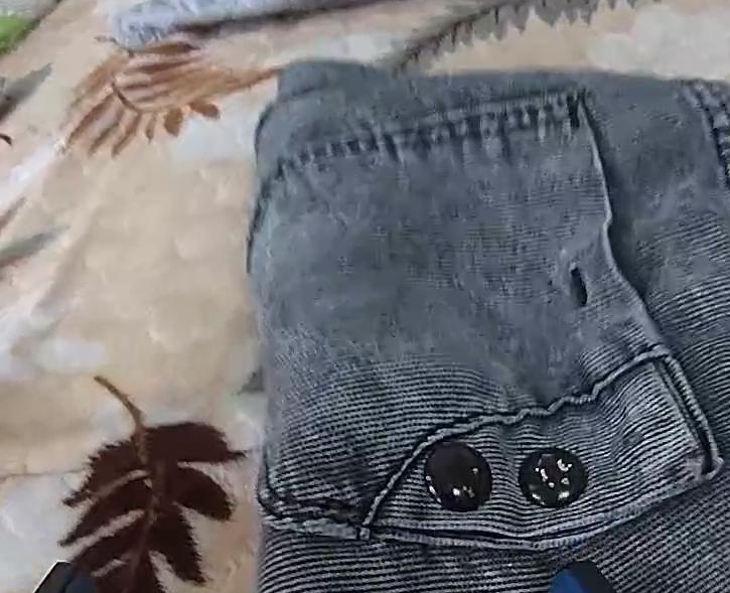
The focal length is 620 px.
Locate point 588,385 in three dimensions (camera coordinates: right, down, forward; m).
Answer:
(0.049, 0.018, 0.129)

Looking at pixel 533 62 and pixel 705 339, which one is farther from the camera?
pixel 533 62

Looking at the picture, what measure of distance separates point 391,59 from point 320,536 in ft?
0.857

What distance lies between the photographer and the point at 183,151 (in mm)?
287

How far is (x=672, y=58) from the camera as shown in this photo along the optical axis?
281mm

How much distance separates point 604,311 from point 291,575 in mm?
92

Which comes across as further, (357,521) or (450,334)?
(450,334)

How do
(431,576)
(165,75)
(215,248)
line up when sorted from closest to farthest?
(431,576), (215,248), (165,75)

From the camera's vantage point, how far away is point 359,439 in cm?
12.3

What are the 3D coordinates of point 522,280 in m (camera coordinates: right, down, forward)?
(0.039, -0.005, 0.150)

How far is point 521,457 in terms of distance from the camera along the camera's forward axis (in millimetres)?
121

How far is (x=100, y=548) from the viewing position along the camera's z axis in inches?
6.62

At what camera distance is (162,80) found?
0.336 metres

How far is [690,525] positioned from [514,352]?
0.054m

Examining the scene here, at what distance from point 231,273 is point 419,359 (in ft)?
0.386

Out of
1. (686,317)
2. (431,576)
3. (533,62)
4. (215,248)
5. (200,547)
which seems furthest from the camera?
(533,62)

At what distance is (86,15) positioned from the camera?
410 mm

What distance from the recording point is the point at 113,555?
0.166 meters

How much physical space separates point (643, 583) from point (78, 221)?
0.269m

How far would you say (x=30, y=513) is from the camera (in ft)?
0.582

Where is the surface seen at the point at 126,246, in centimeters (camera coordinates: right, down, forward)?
(-10.1, -2.4, 25.2)

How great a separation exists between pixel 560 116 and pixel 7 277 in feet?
0.794
